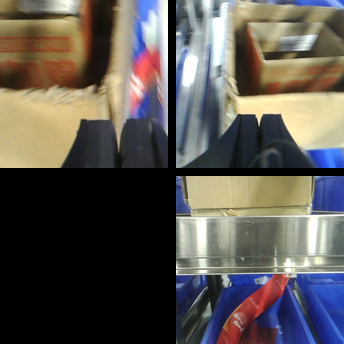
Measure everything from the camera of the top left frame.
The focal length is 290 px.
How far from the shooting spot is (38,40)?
33.5cm

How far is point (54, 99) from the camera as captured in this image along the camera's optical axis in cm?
22.1

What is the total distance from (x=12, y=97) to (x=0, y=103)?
0.046 ft

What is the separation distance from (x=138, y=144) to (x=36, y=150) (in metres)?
0.196

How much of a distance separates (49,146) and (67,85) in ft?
0.411

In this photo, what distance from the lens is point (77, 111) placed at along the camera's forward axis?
223mm

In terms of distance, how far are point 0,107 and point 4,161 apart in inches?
3.22

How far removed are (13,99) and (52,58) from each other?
127 millimetres

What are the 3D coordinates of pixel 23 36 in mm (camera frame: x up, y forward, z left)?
(54, 333, 67)

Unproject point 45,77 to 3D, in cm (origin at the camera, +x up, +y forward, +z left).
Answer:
(0.8, 37.1, 4.8)

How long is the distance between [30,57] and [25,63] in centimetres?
1.1

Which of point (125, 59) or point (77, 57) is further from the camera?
point (77, 57)

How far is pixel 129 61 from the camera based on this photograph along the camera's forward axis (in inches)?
11.59

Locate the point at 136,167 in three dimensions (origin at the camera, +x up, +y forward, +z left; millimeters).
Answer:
(-24, 85, -15)

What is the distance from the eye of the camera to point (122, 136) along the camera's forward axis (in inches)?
3.88

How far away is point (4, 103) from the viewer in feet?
0.773

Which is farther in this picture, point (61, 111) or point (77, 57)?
point (77, 57)

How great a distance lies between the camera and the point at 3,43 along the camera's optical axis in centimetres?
34.1

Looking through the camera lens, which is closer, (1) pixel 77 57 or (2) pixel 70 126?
(2) pixel 70 126

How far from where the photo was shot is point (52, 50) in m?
0.343

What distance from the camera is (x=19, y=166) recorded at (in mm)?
303
